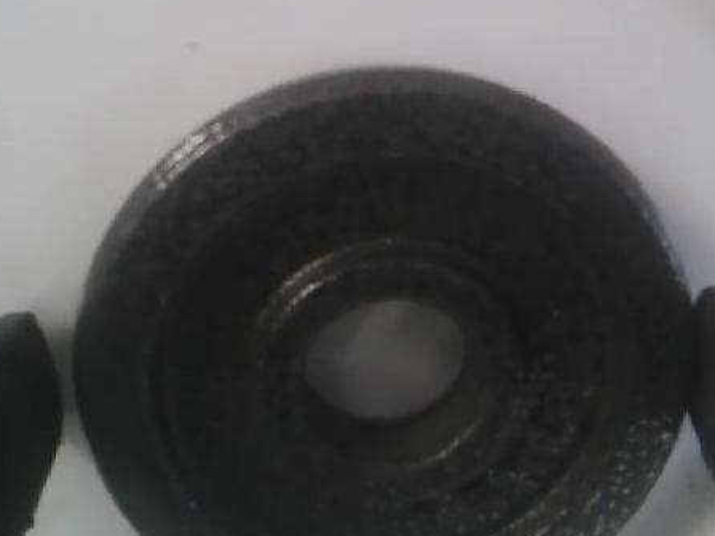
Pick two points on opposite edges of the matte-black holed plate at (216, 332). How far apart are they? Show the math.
Actual size ≈ 8.1 cm
Edges: (74, 344), (687, 344)
Size in the image = 687 - 74 = 613 px
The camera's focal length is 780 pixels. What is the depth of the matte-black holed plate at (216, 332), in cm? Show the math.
Depth = focal length * actual size / size in the image = 780 * 8.1 / 613 = 10.3 cm
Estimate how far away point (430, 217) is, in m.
0.101
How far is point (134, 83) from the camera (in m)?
0.111
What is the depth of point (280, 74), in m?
0.111
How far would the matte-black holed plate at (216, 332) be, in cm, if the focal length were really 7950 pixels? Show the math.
Depth = focal length * actual size / size in the image = 7950 * 8.1 / 613 = 105.0 cm
